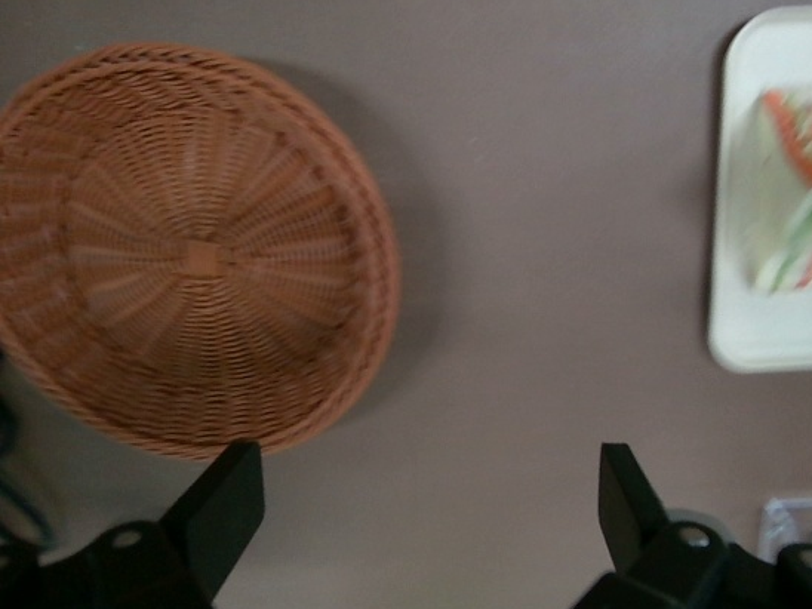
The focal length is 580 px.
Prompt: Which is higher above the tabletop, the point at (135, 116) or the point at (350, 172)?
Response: the point at (350, 172)

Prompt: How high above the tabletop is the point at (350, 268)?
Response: 0.7 in

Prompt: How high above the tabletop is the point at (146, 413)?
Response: 1.4 in

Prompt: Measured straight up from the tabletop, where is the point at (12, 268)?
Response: 1.6 in

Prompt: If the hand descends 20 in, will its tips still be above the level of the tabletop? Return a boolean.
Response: false

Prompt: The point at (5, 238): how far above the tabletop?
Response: 1.7 in

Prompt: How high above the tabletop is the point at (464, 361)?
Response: 0.0 in

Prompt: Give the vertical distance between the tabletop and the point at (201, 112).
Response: 0.6 in

